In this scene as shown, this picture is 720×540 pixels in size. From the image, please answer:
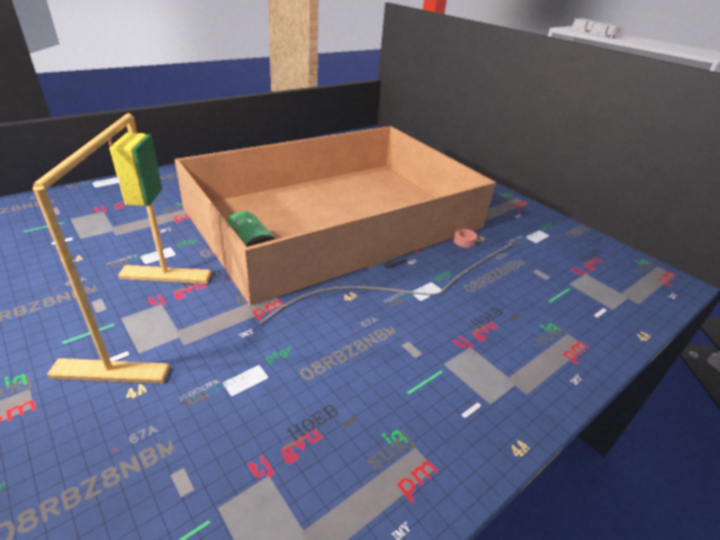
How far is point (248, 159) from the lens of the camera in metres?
1.067

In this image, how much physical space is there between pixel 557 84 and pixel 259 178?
30.14 inches

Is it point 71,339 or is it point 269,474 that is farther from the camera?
point 71,339

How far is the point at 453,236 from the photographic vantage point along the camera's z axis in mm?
1031

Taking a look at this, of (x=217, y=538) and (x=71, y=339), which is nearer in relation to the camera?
(x=217, y=538)

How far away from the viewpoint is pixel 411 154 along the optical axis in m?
1.220

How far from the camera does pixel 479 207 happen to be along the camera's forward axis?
1026mm

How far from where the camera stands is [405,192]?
46.98 inches

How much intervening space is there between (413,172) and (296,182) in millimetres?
326

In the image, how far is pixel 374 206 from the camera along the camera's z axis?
1118 millimetres

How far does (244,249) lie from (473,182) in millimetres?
597

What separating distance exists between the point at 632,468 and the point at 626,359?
0.769m

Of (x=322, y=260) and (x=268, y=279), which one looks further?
(x=322, y=260)

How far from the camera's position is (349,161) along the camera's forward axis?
1243 millimetres

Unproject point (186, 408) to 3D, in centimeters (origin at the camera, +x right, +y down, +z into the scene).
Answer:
(-24.0, 19.2, 61.1)

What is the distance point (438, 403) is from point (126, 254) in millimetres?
665

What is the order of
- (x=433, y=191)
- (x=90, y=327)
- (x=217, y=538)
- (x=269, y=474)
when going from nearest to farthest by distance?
(x=217, y=538) → (x=269, y=474) → (x=90, y=327) → (x=433, y=191)

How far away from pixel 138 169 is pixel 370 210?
1.902 ft

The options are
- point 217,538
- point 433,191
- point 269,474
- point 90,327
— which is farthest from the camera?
point 433,191

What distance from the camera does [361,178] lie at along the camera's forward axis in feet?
4.089

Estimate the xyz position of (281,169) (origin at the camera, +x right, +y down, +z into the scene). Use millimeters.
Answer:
(-201, -259, 1135)

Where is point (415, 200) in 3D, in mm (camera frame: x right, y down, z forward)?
(146, -182, 1161)

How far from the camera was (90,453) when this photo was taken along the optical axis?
54.9cm
